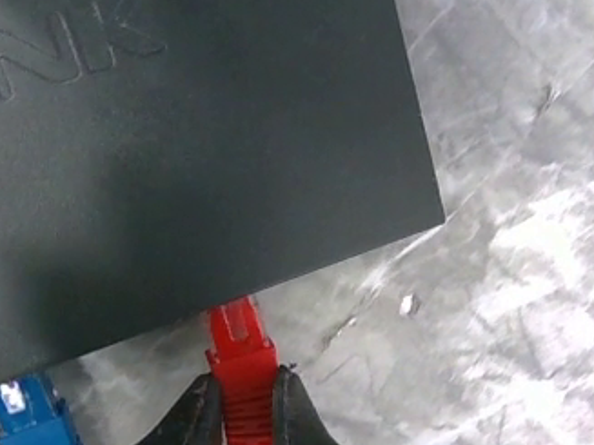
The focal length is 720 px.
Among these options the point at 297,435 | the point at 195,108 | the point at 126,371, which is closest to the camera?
the point at 297,435

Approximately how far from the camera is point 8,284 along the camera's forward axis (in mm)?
117

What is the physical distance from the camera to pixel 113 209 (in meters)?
0.121

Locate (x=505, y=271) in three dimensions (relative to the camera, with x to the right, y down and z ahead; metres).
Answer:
(0.049, 0.012, 0.170)

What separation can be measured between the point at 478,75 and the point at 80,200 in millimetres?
91

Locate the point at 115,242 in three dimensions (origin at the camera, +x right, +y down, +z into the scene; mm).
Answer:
(-31, 4, 122)

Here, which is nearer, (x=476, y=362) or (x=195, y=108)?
(x=195, y=108)

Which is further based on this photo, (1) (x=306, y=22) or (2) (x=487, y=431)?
(2) (x=487, y=431)

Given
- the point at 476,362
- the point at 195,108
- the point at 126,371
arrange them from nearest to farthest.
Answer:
1. the point at 195,108
2. the point at 126,371
3. the point at 476,362

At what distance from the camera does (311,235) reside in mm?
131

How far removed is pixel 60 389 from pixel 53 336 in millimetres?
32

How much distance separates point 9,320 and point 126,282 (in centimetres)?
2.0

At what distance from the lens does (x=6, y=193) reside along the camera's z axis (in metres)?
0.116

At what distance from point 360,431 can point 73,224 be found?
0.283 feet

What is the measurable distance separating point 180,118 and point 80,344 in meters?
0.042

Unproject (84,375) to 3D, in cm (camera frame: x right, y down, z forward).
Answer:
(-4.5, 3.2, 14.8)

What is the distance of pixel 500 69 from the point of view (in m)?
0.161

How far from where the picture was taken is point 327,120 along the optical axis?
0.129 metres

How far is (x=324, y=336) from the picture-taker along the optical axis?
161 mm

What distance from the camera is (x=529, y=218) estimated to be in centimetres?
17.0

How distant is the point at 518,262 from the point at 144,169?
0.094 meters

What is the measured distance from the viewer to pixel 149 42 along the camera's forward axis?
11.9cm

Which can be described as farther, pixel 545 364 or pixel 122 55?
pixel 545 364
